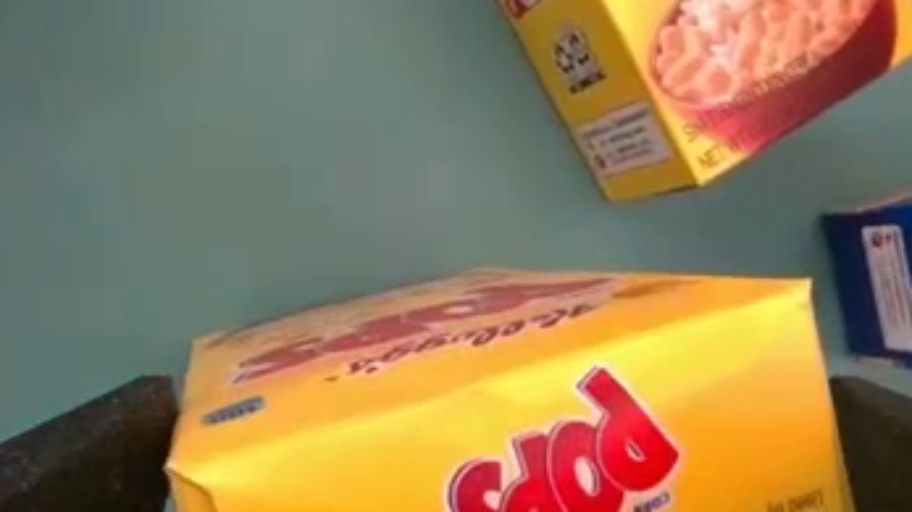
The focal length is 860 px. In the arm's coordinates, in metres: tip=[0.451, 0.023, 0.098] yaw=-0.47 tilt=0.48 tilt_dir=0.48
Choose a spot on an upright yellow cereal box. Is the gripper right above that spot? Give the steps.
Upright yellow cereal box: at (511, 508)
Spot straight below the gripper: (503, 414)
Gap right in the image: about -0.009 m
Gap up in the image: about -0.006 m
Image right, in the arm's axes = (cos(yaw), sin(yaw)) = (cos(-0.47), sin(-0.47)) = (0.892, -0.453)
Image up, in the arm's axes = (-sin(yaw), cos(yaw)) = (0.453, 0.892)
Move = gap right * image right + gap up * image up = -0.009 * (0.892, -0.453) + (-0.006) * (0.453, 0.892) = (-0.011, -0.001) m
New position = tip + move = (0.451, 0.023) + (-0.011, -0.001) = (0.440, 0.022) m
Length of the move = sqrt((-0.011)^2 + (-0.001)^2) = 0.011 m
Lined up (within 0.02 m)? 0.011 < 0.02, so yes
